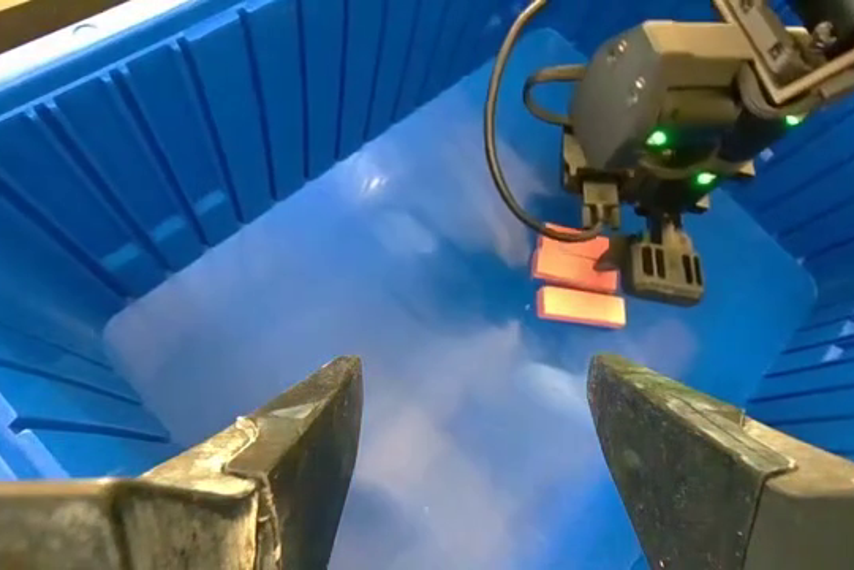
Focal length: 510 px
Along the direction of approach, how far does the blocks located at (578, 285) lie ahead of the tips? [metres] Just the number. 0.228
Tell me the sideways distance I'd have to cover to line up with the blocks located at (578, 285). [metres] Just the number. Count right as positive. 0.084
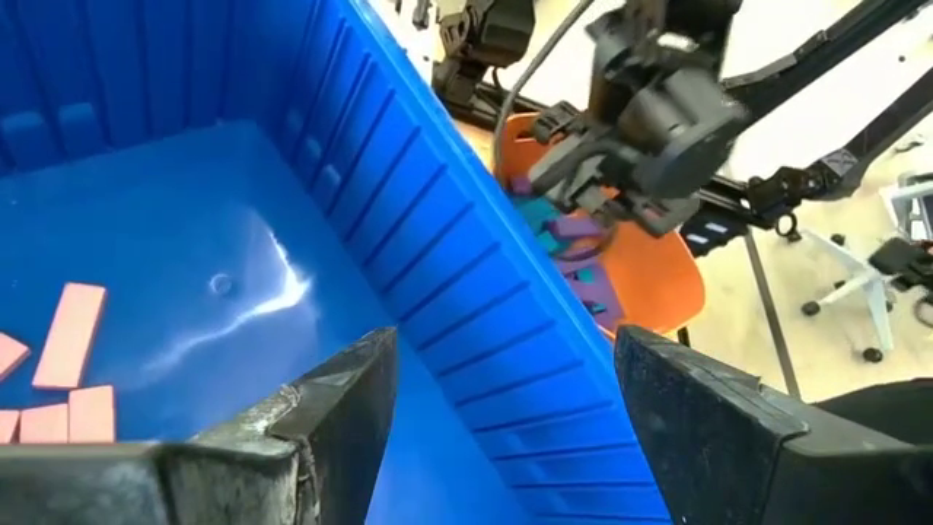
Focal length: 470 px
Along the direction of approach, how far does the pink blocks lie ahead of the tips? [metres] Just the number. 0.184
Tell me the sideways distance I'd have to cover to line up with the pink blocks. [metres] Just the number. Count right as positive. -0.296
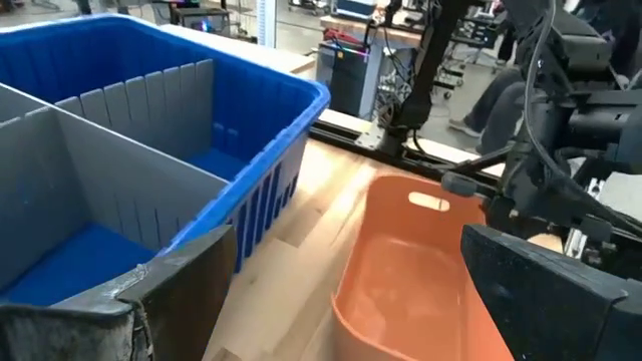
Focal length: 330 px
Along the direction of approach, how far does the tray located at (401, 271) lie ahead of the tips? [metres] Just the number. 0.327
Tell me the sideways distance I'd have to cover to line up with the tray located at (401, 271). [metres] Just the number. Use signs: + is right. 0.109
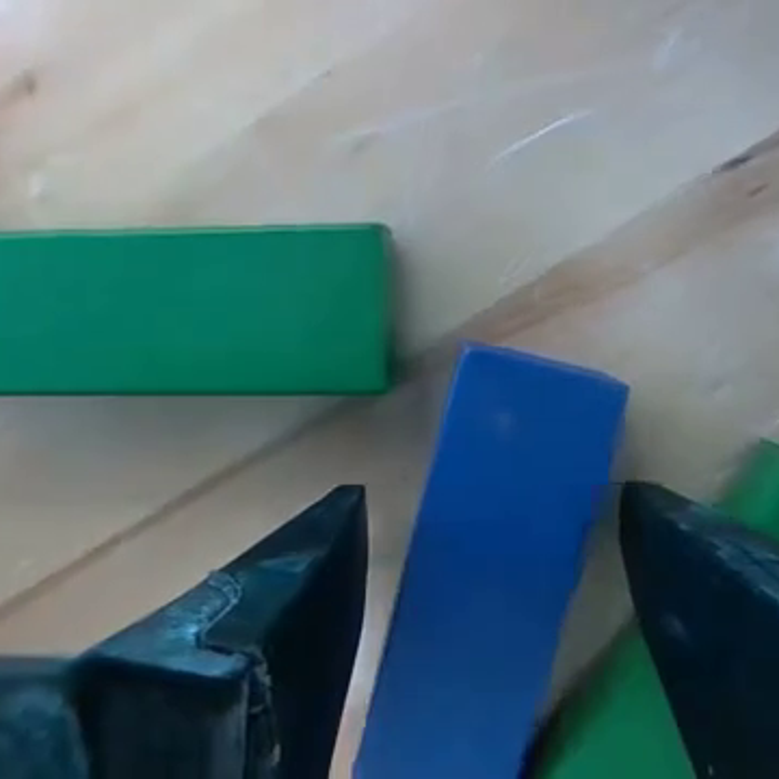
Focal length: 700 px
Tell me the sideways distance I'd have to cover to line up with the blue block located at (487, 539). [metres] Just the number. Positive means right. -0.004
